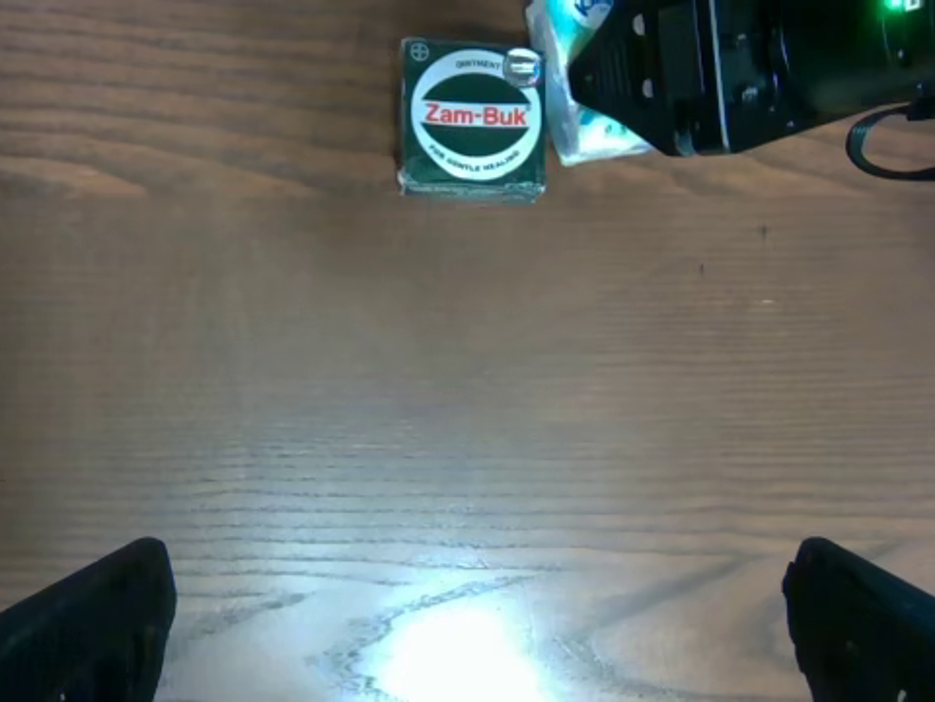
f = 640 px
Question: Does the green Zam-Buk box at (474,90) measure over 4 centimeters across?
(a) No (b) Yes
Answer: b

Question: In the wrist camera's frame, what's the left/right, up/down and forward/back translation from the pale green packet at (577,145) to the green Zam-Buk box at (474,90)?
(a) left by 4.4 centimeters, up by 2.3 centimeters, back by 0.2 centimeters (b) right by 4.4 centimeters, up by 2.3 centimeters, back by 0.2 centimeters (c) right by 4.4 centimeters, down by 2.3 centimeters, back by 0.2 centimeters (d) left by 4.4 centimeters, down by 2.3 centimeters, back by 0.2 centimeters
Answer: a

